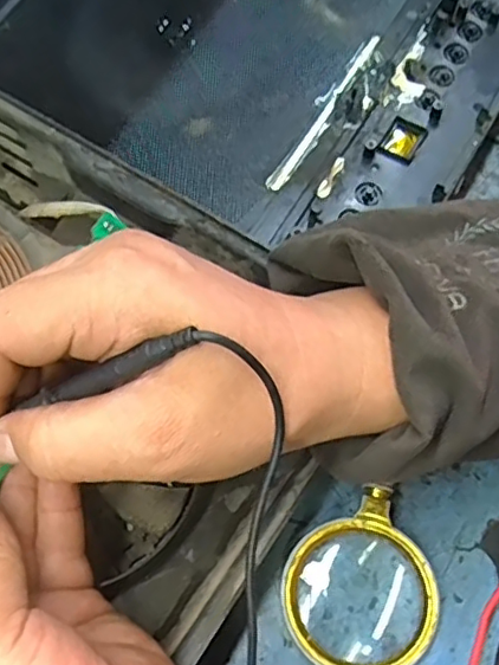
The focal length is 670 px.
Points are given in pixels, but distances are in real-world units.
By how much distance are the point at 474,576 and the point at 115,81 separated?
1.165 feet

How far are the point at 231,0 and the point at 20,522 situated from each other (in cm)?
36.7

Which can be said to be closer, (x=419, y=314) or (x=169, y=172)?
(x=419, y=314)

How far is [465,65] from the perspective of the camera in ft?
1.42

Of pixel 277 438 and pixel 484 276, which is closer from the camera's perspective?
pixel 277 438

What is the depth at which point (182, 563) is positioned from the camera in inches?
11.86

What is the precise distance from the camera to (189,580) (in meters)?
0.30

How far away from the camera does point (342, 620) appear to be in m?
0.30

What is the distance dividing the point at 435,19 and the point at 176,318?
34.0 cm

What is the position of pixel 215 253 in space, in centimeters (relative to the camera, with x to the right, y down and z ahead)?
(-1.8, -4.0, 35.1)

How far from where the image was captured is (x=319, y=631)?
11.94 inches

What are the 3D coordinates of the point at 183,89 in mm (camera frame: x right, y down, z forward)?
(-42, -153, 432)

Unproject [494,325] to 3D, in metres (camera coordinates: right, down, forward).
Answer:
(0.088, -0.002, 0.247)

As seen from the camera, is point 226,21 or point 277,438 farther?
point 226,21

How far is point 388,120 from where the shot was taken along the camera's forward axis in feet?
1.38

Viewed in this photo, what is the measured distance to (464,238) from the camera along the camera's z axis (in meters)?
0.29

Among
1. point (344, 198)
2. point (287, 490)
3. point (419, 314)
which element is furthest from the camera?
point (344, 198)

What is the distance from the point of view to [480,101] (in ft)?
1.39

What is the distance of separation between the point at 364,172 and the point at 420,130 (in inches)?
1.76

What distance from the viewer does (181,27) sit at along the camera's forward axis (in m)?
0.45

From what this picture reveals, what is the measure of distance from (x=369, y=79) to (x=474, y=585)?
0.973 ft

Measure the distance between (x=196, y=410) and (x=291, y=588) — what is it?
0.14 metres

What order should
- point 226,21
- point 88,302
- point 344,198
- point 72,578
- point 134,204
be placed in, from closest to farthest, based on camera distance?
point 88,302, point 72,578, point 134,204, point 344,198, point 226,21
